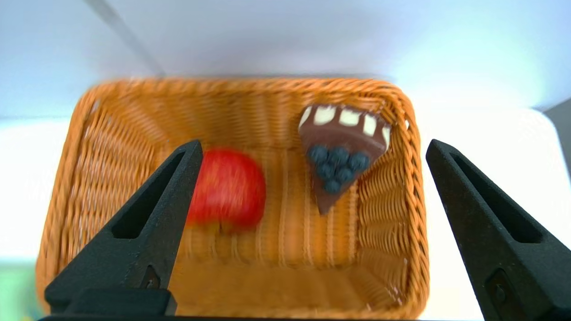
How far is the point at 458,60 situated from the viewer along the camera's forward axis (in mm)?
246

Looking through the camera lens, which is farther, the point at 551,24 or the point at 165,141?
the point at 165,141

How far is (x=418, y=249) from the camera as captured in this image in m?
0.211

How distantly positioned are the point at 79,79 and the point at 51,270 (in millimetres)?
167

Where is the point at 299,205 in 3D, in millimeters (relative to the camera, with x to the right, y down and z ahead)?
(14, 46, 305)

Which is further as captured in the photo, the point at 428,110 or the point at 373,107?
the point at 428,110

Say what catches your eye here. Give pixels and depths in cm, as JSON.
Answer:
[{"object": "apple", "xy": [228, 189], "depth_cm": 23.2}]

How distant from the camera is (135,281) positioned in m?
0.066

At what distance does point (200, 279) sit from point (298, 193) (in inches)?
4.87

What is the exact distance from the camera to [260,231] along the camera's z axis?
29.9 cm

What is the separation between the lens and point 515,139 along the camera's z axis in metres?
0.328

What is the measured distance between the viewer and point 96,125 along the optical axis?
266mm

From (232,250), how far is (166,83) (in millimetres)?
171

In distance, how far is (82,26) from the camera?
20.6 centimetres

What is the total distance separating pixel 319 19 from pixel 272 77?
0.077 meters

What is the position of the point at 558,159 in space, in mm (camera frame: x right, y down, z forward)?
(301, -1, 319)

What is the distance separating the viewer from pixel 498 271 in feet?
0.241

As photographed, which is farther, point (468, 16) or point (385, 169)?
point (385, 169)
